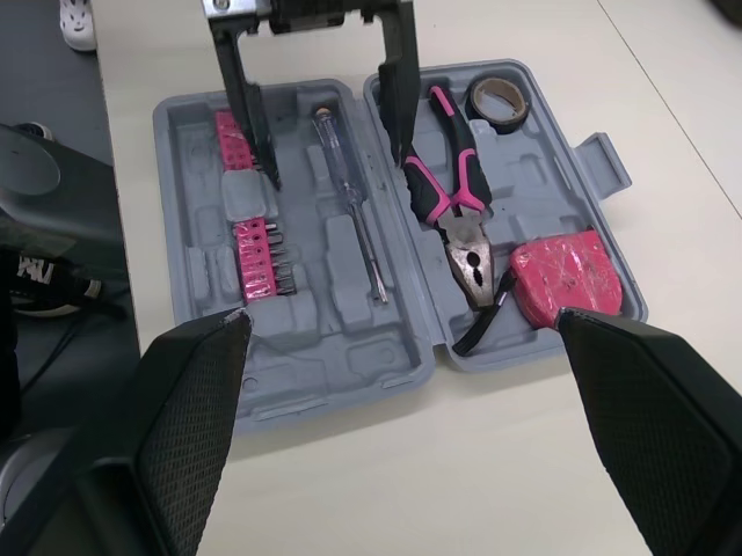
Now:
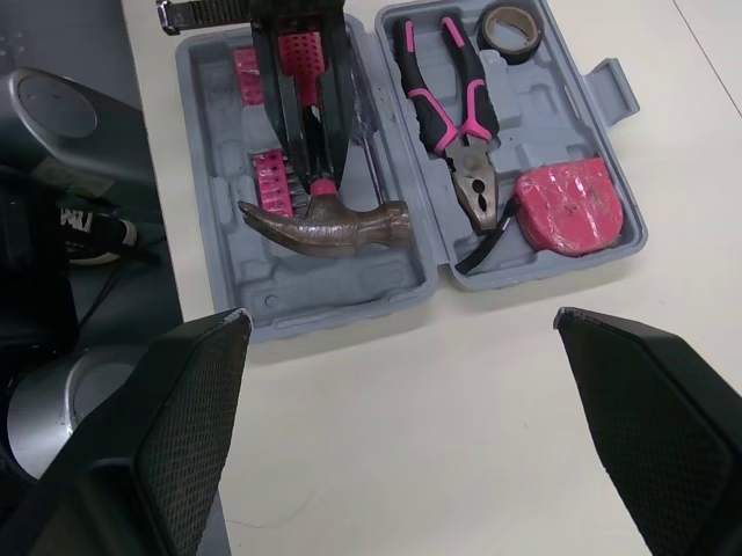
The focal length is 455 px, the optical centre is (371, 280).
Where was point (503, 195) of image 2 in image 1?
[498, 268]
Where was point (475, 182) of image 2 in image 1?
[470, 255]
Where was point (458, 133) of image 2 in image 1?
[451, 203]
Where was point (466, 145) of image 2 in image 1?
[459, 215]
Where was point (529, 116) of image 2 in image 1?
[520, 186]
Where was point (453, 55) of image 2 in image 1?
[442, 122]
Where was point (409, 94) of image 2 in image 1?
[399, 162]
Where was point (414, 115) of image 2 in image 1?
[405, 183]
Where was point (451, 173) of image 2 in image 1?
[444, 245]
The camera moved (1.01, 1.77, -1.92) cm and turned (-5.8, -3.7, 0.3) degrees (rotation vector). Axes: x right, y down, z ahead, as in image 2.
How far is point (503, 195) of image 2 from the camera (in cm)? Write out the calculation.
In image 1: (498, 268)
Lens distortion: small
With the camera's turn undone = (498, 268) rotated by (5.8, 3.7, -0.3) degrees = (531, 220)
Parallax in x = 531 - 503 = 28 px
Pixels from centre = 531 - 371 = 160 px
Depth = (focal length * move right - pixels from centre * move ahead) / parallax = (455 * 1.01 - 160 * (-1.92)) / 28 = (459.55 - (-307.2)) / 28 = 766.75 / 28 = 27.4 cm
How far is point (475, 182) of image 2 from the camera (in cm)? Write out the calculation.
In image 1: (470, 255)
Lens distortion: small
With the camera's turn undone = (470, 255) rotated by (5.8, 3.7, -0.3) degrees = (502, 207)
Parallax in x = 502 - 475 = 27 px
Pixels from centre = 502 - 371 = 131 px
Depth = (focal length * move right - pixels from centre * move ahead) / parallax = (455 * 1.01 - 131 * (-1.92)) / 27 = (459.55 - (-251.52)) / 27 = 711.07 / 27 = 26.3 cm
